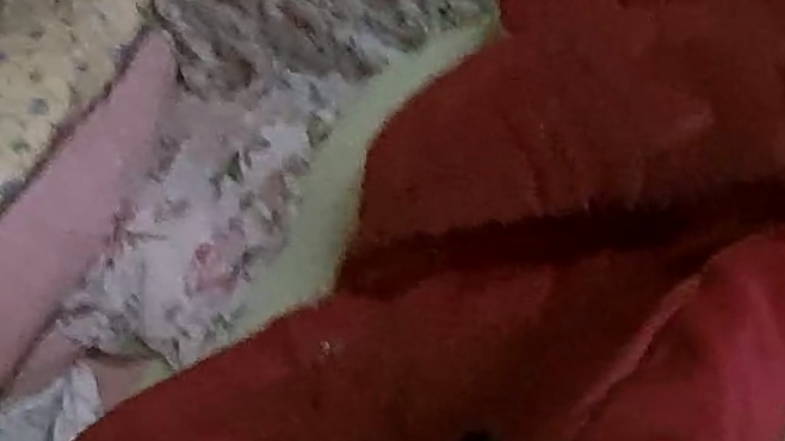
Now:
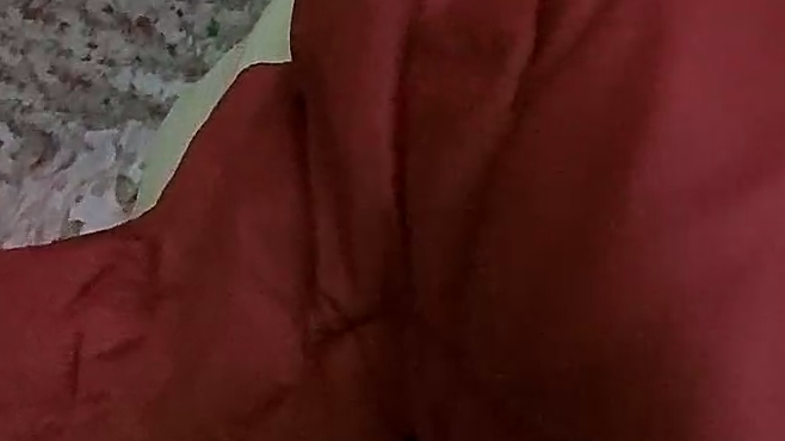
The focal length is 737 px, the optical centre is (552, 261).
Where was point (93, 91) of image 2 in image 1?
[313, 36]
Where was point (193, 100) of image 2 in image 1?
[407, 65]
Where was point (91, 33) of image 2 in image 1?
out of view
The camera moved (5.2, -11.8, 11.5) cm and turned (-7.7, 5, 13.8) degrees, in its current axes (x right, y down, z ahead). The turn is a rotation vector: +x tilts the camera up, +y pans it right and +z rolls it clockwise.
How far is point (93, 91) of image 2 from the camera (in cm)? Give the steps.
Same point in image 1: (313, 36)
Lens distortion: too large to triangulate
Depth by eye ~ 65.4 cm
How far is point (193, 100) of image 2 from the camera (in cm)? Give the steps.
Same point in image 1: (407, 65)
Lens distortion: too large to triangulate
Depth by eye ~ 63.1 cm
